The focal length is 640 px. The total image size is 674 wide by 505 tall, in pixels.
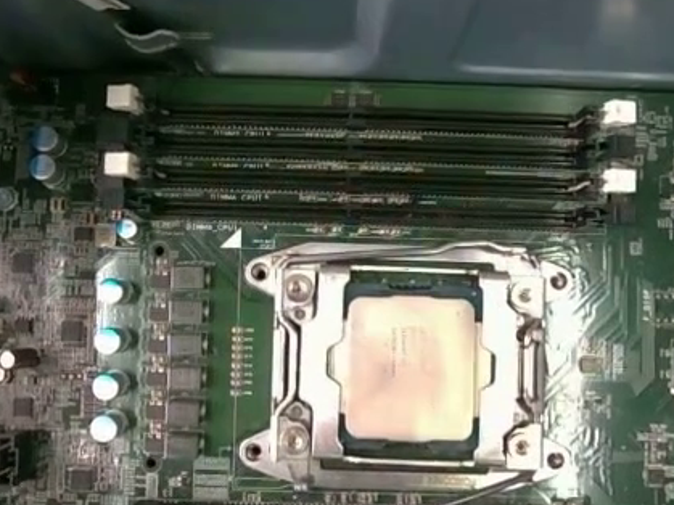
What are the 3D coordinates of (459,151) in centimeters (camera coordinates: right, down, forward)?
(3.8, -3.1, 20.3)

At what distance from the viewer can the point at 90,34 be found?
0.184 metres

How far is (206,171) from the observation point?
0.652 ft

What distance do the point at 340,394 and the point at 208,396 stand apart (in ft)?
0.135

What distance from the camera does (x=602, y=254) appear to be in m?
0.204

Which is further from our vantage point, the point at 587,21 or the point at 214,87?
the point at 214,87

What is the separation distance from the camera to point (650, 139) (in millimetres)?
209

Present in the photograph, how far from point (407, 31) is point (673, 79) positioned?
0.297 ft

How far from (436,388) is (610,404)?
5.7 centimetres

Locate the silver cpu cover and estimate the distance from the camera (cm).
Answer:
[301,320], 19.6 cm

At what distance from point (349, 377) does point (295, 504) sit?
4.3 centimetres

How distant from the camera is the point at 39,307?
19.7cm

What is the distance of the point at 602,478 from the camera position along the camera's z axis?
0.196 meters

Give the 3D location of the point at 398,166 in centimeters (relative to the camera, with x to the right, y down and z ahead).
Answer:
(1.9, -2.7, 20.4)

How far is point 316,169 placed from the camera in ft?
0.659

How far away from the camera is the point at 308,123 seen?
7.99 inches
